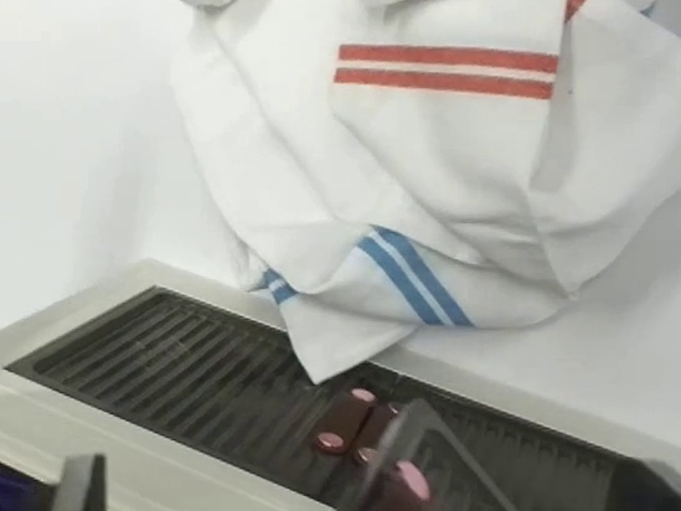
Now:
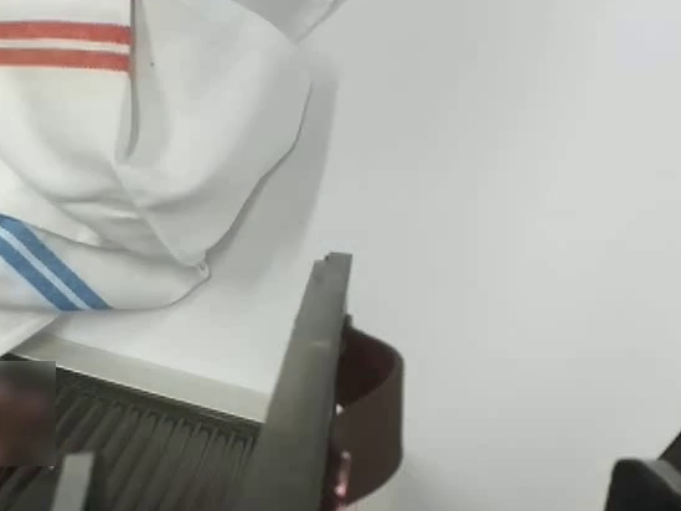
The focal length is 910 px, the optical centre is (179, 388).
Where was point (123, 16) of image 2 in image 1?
[553, 46]
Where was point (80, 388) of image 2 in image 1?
[434, 401]
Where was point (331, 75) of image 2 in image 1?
out of view
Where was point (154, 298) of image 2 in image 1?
[517, 319]
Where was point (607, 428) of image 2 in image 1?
out of view
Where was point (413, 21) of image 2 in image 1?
out of view
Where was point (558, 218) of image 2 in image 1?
out of view
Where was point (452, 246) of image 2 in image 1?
out of view
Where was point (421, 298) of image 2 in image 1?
out of view
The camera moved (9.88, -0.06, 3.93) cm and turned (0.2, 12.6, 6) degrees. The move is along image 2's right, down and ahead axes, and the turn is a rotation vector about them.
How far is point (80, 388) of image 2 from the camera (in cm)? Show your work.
Match in image 1: (434, 401)
Lens distortion: small
Without the rotation = (434, 401) rotated by (-0.2, -12.6, -6) degrees = (228, 388)
Shift in x = 228 − 80 = 148 px
Pixels from centre = 228 − 179 = 49 px
Depth = (focal length × move right − pixels from centre × move ahead) ÷ shift = (910 × 9.88 − 49 × 3.93) ÷ 148 = (8990.8 − 192.57) ÷ 148 = 8798.23 ÷ 148 = 59.4 cm
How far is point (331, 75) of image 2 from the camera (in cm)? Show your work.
Match in image 1: out of view, so can't triangulate
Depth by eye ≈ 56.0 cm
